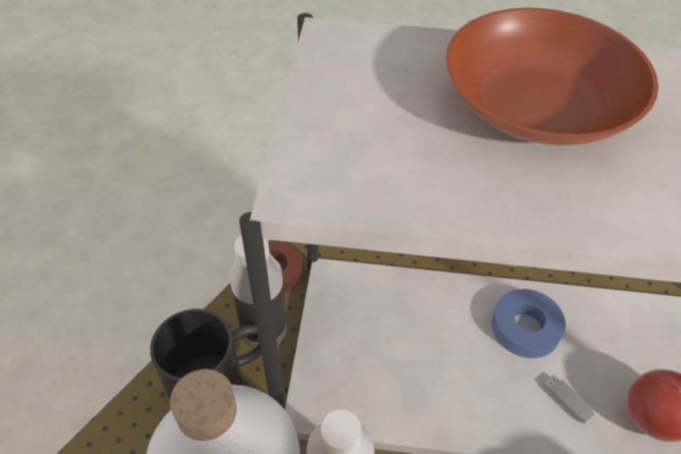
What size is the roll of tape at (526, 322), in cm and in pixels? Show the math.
Physical size ≈ 7.0 cm
Edges: (495, 307), (560, 339)
Size in the image = √((560 - 495)² + (339 - 307)²) = 72 px
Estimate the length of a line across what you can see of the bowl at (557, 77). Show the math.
Physical size ≈ 12.9 cm
Edges: (446, 62), (657, 92)
Size in the image = √((657 - 446)² + (92 - 62)²) = 213 px
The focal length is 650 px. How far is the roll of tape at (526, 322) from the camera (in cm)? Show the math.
Depth = focal length × physical size / size in the image = 650 × 7.0 / 72 = 63.2 cm
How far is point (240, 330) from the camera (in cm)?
59.8
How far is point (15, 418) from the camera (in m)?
1.280
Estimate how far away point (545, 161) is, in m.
0.396
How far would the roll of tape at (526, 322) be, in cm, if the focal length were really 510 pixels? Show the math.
Depth = focal length × physical size / size in the image = 510 × 7.0 / 72 = 49.6 cm
